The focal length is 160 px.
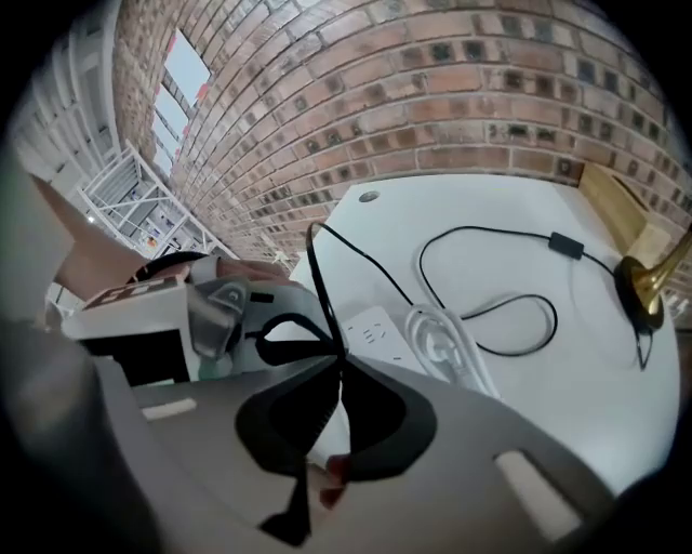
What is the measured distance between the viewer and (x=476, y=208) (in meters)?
0.250

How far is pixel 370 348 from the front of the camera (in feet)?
0.537

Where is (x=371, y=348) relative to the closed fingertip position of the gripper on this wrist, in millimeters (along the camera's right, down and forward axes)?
(36, 25, 57)

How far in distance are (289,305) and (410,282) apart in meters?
0.173

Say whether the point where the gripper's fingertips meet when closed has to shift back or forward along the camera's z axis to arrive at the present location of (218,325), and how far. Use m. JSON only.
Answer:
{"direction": "back", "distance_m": 0.041}

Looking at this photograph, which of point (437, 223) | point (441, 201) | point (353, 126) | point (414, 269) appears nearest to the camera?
point (414, 269)

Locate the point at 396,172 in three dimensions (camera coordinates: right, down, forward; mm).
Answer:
(147, -291, 406)

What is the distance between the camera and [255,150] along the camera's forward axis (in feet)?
1.594

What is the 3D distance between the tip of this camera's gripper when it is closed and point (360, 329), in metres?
0.080

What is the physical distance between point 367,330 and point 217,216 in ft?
4.765

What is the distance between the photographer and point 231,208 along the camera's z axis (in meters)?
0.884

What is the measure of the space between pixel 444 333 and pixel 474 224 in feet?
0.716

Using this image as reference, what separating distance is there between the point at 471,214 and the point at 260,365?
1.236ft

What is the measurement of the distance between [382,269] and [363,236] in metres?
0.100

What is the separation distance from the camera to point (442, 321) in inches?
5.36

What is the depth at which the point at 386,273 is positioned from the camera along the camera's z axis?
24.7 cm

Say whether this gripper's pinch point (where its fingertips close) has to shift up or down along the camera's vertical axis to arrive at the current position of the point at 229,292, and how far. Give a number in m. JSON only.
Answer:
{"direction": "up", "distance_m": 0.043}

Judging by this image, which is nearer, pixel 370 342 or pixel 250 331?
pixel 250 331

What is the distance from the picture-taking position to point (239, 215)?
3.045ft

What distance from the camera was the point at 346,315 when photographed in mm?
233

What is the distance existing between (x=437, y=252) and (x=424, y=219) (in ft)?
0.294

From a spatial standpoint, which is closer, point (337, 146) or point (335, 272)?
point (335, 272)

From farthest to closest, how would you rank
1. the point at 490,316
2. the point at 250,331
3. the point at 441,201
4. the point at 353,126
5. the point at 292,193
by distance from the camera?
the point at 292,193, the point at 353,126, the point at 441,201, the point at 490,316, the point at 250,331

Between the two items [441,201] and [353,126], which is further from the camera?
[353,126]

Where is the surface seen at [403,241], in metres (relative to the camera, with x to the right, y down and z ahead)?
(0.104, -0.059, 0.273)

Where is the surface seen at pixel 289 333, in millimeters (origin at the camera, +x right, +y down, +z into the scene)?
(-91, 96, 252)

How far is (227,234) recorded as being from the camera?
1.267m
